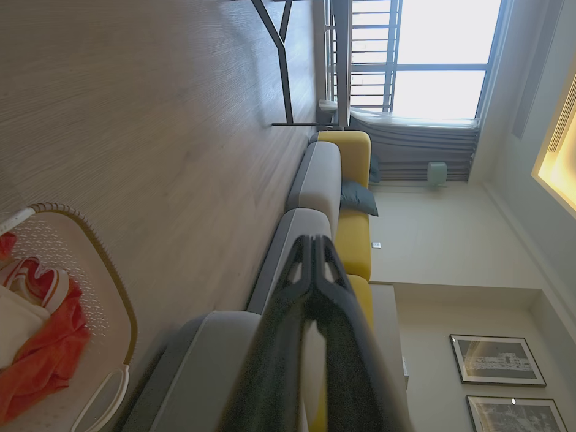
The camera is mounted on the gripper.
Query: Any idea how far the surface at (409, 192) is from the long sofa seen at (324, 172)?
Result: About 5.9 feet.
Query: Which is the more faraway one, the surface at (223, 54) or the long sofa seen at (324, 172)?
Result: The long sofa seen at (324, 172).
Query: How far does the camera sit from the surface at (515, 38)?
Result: About 8.7 feet.
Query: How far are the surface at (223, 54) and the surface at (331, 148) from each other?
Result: About 5.6 feet.
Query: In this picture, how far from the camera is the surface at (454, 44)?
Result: About 10.0 feet.
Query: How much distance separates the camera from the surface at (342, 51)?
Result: About 3.9 feet.
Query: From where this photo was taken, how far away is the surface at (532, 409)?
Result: About 6.5 feet.
